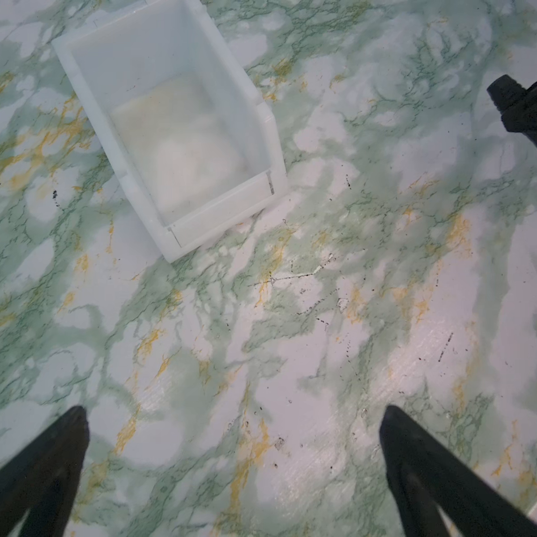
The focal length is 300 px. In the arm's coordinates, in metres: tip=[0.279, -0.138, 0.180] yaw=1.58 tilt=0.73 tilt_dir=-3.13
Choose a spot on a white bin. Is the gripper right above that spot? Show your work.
White bin: pixel (216, 218)
Where the gripper would land: (225, 370)
Gap right in the picture ≈ -0.006 m
Gap up in the picture ≈ 0.116 m
Picture right, in the arm's axes = (cos(yaw), sin(yaw)) = (cos(1.58), sin(1.58)) = (-0.009, 1.000)
Picture up, in the arm's axes = (-sin(yaw), cos(yaw)) = (-1.000, -0.009)
Move = gap right × picture right + gap up × picture up = -0.006 × (-0.009, 1.000) + 0.116 × (-1.000, -0.009) = (-0.116, -0.007) m
New position = tip + move = (0.279, -0.138) + (-0.116, -0.007) = (0.163, -0.145) m
Distance to move = √((-0.116)² + (-0.007)²) = 0.116 m
Lined up (within 0.02 m)? 0.116 ≥ 0.02, so no
